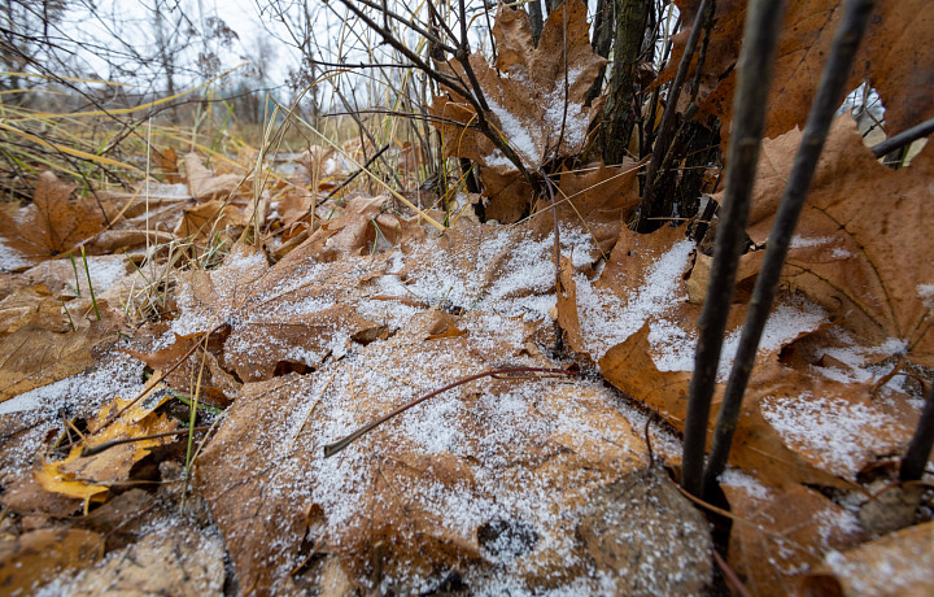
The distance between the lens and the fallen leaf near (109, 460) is 190 mm.
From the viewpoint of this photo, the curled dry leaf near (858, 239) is 192 mm away.
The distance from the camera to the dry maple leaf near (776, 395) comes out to 178 mm.
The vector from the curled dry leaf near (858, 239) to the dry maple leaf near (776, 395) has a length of 73 mm.
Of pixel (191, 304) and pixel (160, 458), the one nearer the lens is pixel (160, 458).
